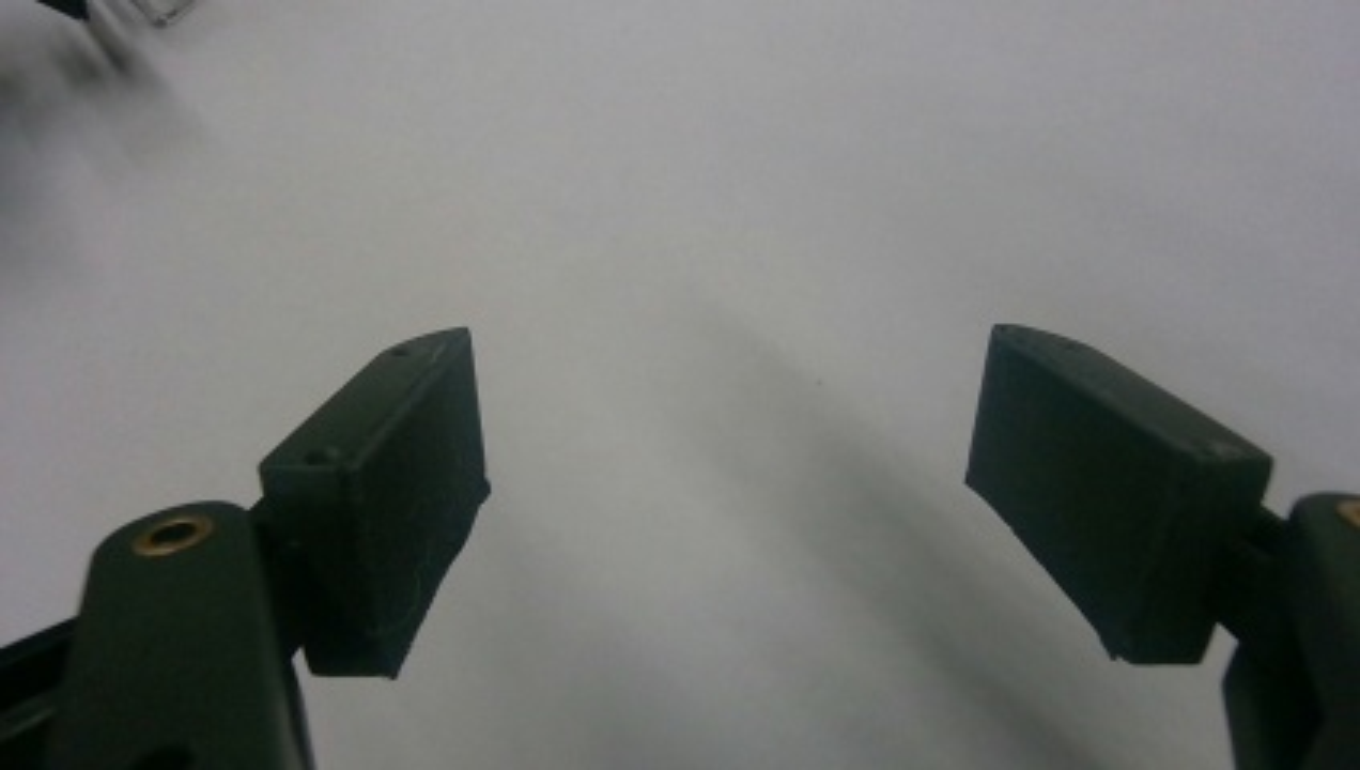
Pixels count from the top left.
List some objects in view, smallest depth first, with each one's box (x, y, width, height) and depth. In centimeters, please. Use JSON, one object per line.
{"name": "black metal object", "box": [0, 330, 491, 440], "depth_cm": 6.6}
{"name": "black metal object", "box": [965, 327, 395, 443], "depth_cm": 8.4}

